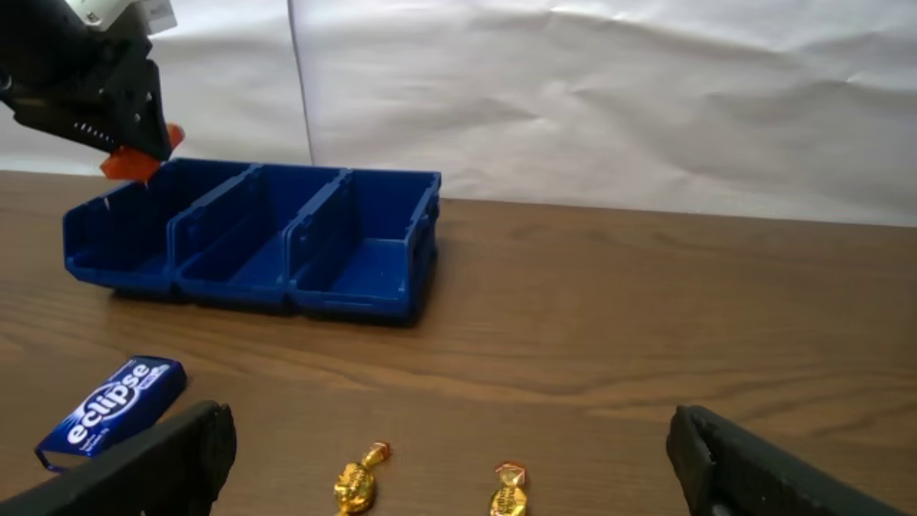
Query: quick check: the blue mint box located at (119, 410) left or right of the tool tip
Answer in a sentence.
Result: To grasp the blue mint box located at (119, 410), the jaws have to slide left.
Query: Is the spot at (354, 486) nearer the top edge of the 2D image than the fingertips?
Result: No.
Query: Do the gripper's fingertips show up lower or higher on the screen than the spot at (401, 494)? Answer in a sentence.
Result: In the photo, the gripper's fingertips appear higher than the spot at (401, 494).
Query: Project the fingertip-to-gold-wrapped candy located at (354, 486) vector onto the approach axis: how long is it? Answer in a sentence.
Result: The gold-wrapped candy located at (354, 486) lies ahead of the gripper tips, along the gripper axis, by 3.7 inches.
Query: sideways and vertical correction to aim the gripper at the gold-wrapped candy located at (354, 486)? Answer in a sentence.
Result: The lateral and vertical move bringing the gripper in line with the gold-wrapped candy located at (354, 486) is 2.3 inches to the left and 6.1 inches down.
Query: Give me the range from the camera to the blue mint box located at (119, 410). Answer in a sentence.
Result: The blue mint box located at (119, 410) lies at roughly 11.1 inches from the camera.
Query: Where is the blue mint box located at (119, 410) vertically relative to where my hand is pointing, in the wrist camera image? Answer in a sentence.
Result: In the wrist view, the vertical jog that puts the tool tip in line with the blue mint box located at (119, 410) is 5.5 inches down.
